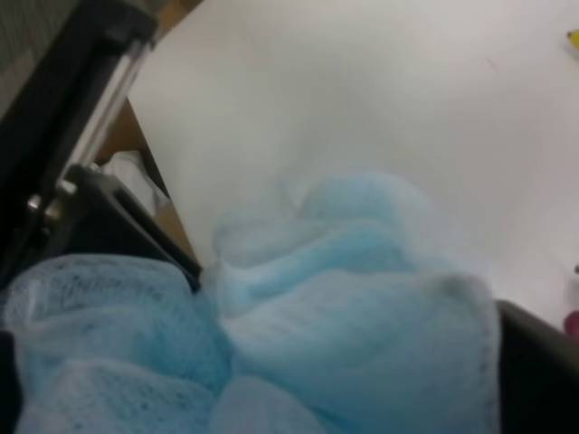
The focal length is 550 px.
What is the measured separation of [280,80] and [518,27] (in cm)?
20.8

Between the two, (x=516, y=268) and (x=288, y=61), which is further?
(x=288, y=61)

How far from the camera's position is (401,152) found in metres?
0.434

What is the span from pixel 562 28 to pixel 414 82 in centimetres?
11.0

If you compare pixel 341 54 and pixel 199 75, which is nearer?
pixel 341 54

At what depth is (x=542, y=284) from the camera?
1.164ft

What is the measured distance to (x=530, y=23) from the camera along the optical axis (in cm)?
41.6

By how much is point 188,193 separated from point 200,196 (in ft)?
0.054

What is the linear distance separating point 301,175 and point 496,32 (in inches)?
7.37

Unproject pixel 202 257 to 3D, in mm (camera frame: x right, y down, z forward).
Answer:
(-84, 26, 501)

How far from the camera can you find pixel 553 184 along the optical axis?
0.371 meters

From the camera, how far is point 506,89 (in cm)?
40.9

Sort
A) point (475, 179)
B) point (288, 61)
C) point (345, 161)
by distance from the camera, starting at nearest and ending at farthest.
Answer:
point (475, 179) < point (345, 161) < point (288, 61)

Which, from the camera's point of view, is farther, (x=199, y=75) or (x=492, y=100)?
(x=199, y=75)

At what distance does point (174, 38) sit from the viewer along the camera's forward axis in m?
0.617

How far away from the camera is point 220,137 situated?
0.536 metres

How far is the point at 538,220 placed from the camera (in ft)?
1.204

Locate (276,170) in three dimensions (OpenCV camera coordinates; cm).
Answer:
(-1.6, -5.2, 49.0)

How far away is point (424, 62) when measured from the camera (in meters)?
0.450

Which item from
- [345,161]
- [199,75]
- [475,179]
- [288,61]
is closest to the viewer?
[475,179]

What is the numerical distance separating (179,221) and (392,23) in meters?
0.262

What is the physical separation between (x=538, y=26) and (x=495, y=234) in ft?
0.534

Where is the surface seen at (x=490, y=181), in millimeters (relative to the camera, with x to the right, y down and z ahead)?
(137, -33, 392)
